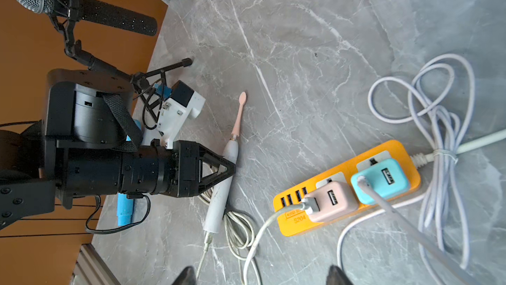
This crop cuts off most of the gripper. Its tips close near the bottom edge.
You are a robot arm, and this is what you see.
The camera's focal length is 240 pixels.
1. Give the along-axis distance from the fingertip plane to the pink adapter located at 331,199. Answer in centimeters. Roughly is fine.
11
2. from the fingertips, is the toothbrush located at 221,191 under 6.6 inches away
no
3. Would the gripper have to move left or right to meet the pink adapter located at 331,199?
right
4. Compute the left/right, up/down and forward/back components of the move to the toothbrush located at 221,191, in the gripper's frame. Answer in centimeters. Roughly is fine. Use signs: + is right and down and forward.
(-7, 14, 24)
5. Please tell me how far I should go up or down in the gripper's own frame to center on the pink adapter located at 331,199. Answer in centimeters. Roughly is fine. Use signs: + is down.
5
